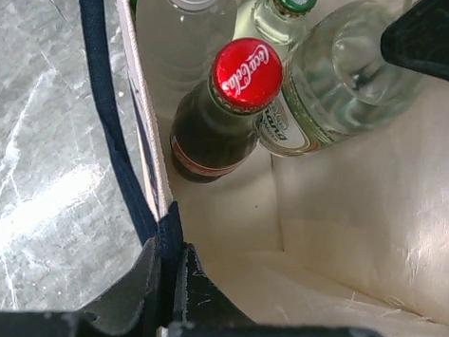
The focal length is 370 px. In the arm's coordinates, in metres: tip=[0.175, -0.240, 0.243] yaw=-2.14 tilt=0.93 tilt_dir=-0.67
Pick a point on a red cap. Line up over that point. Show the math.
Red cap: at (247, 69)
Going straight down, the gripper lands at: (155, 232)
Offset right in the image ≈ 0.025 m
Offset up in the image ≈ 0.070 m
Image right, in the arm's axes = (cos(yaw), sin(yaw)) = (cos(-2.14), sin(-2.14)) = (-0.539, -0.842)
Image up, in the arm's axes = (-sin(yaw), cos(yaw)) = (0.842, -0.539)
Move = offset right × image right + offset up × image up = 0.025 × (-0.539, -0.842) + 0.070 × (0.842, -0.539) = (0.045, -0.059) m
Target = tip + move = (0.175, -0.240) + (0.045, -0.059) = (0.220, -0.299) m
Length of the move = √(0.045² + (-0.059)²) = 0.074 m
Lined up to begin with (within 0.02 m)? 0.074 ≥ 0.02, so no
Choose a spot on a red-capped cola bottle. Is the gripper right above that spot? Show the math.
Red-capped cola bottle: at (214, 137)
Going straight down, the gripper lands at: (155, 232)
Offset right in the image ≈ 0.024 m
Offset up in the image ≈ 0.056 m
Image right, in the arm's axes = (cos(yaw), sin(yaw)) = (cos(-2.14), sin(-2.14)) = (-0.539, -0.842)
Image up, in the arm's axes = (-sin(yaw), cos(yaw)) = (0.842, -0.539)
Move = offset right × image right + offset up × image up = 0.024 × (-0.539, -0.842) + 0.056 × (0.842, -0.539) = (0.034, -0.050) m
Target = tip + move = (0.175, -0.240) + (0.034, -0.050) = (0.209, -0.290) m
Length of the move = √(0.034² + (-0.050)²) = 0.060 m
Lined up (within 0.02 m)? 0.060 ≥ 0.02, so no
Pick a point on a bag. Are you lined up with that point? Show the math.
Bag: at (365, 232)
Going straight down, the gripper lands at: (155, 232)
Offset right in the image ≈ 0.130 m
Offset up in the image ≈ 0.005 m
Image right, in the arm's axes = (cos(yaw), sin(yaw)) = (cos(-2.14), sin(-2.14)) = (-0.539, -0.842)
Image up, in the arm's axes = (-sin(yaw), cos(yaw)) = (0.842, -0.539)
Move = offset right × image right + offset up × image up = 0.130 × (-0.539, -0.842) + 0.005 × (0.842, -0.539) = (-0.066, -0.112) m
Target = tip + move = (0.175, -0.240) + (-0.066, -0.112) = (0.109, -0.352) m
Length of the move = √((-0.066)² + (-0.112)²) = 0.130 m
Lined up (within 0.02 m)? 0.130 ≥ 0.02, so no
